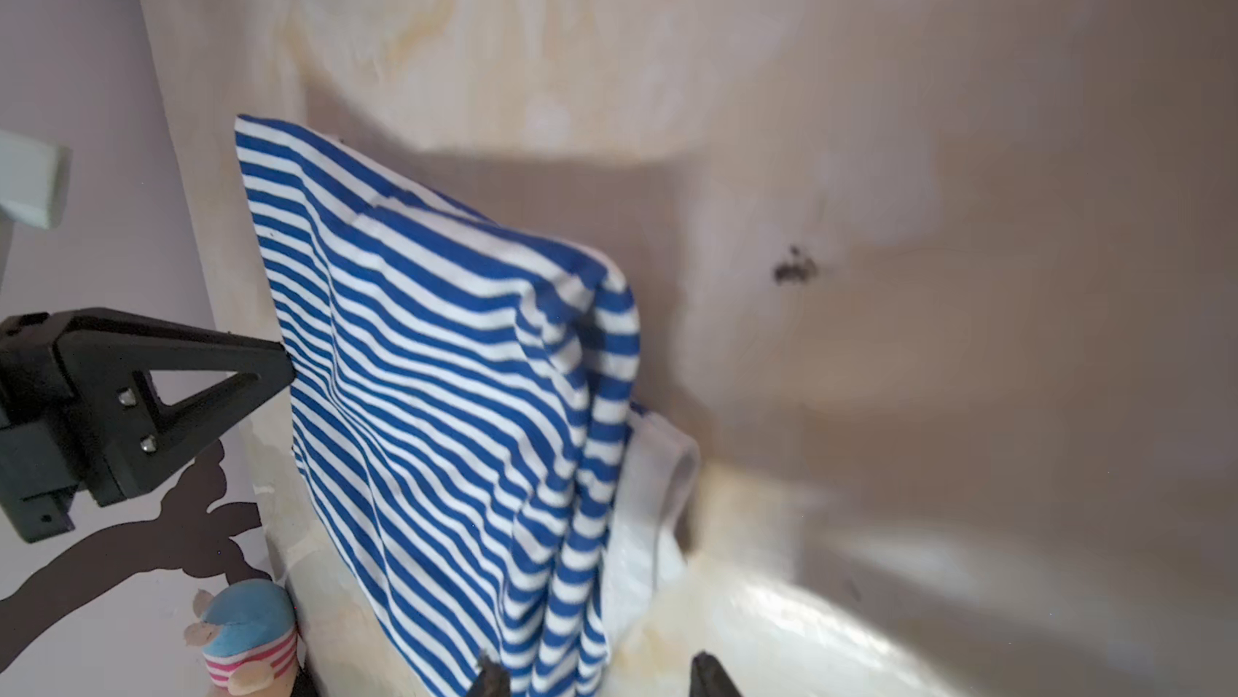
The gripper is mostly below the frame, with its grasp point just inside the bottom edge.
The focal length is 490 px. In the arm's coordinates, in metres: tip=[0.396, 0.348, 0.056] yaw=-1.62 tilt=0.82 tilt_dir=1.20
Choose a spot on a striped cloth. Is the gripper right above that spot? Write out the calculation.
Striped cloth: pixel (460, 330)
Where the gripper would land: (709, 592)
Gap right in the image ~ -0.065 m
Gap up in the image ~ 0.059 m
Image right, in the arm's axes = (cos(yaw), sin(yaw)) = (cos(-1.62), sin(-1.62)) = (-0.049, -0.999)
Image up, in the arm's axes = (-sin(yaw), cos(yaw)) = (0.999, -0.049)
Move = gap right * image right + gap up * image up = -0.065 * (-0.049, -0.999) + 0.059 * (0.999, -0.049) = (0.062, 0.062) m
Goal = tip + move = (0.396, 0.348) + (0.062, 0.062) = (0.458, 0.410) m
Length of the move = sqrt(0.062**2 + 0.062**2) = 0.088 m
Lined up (within 0.02 m)? 0.088 >= 0.02, so no
